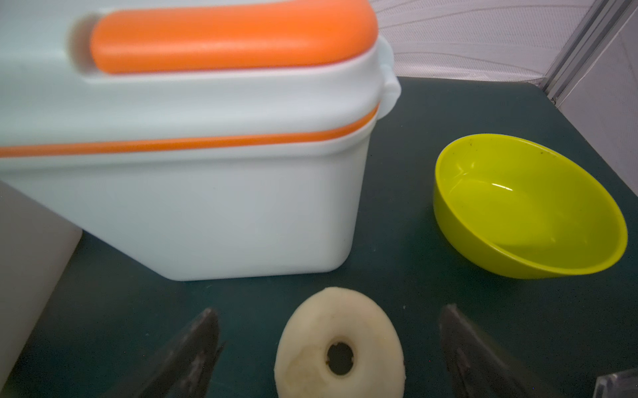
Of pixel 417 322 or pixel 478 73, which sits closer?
pixel 417 322

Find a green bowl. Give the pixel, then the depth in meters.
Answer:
(528, 207), 0.203 meters

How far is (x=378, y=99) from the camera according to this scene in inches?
3.24

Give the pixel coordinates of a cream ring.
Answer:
[340, 344]

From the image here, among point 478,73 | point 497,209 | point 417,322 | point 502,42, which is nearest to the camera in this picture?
point 417,322

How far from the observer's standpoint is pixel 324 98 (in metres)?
0.07

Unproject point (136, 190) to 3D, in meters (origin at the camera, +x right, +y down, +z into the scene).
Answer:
(-0.080, -0.002, 0.095)

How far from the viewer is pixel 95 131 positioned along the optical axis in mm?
73

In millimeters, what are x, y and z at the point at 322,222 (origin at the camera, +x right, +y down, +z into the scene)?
(0, 14, 123)

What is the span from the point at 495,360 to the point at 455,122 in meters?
0.32

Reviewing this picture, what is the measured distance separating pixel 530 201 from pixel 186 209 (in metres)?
0.27

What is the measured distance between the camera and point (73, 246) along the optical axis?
19.6cm

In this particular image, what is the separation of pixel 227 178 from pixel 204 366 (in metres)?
0.07

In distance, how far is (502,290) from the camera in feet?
0.58

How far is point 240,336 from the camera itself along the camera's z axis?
0.16 m

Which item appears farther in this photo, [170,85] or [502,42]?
[502,42]

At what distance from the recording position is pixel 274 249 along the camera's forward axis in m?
0.14

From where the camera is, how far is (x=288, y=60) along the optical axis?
6.8 centimetres

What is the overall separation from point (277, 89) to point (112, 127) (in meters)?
0.06
